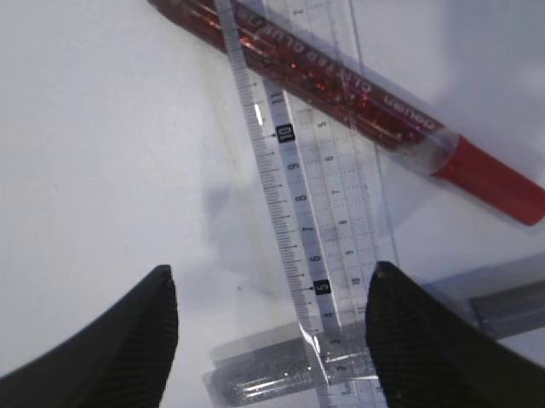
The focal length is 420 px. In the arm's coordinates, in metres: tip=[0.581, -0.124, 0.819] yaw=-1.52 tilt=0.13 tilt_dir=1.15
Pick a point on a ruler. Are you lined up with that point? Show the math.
Ruler: at (311, 213)
Spot straight below the gripper: (273, 255)
Offset right in the image: about 0.011 m
Offset up in the image: about 0.014 m
Image right, in the arm's axes = (cos(yaw), sin(yaw)) = (cos(-1.52), sin(-1.52)) = (0.051, -0.999)
Image up, in the arm's axes = (-sin(yaw), cos(yaw)) = (0.999, 0.051)
Move = offset right * image right + offset up * image up = 0.011 * (0.051, -0.999) + 0.014 * (0.999, 0.051) = (0.015, -0.010) m
Goal = tip + move = (0.581, -0.124) + (0.015, -0.010) = (0.596, -0.134) m
Length of the move = sqrt(0.015^2 + (-0.010)^2) = 0.018 m
Lined up (within 0.02 m)? 0.018 < 0.02, so yes
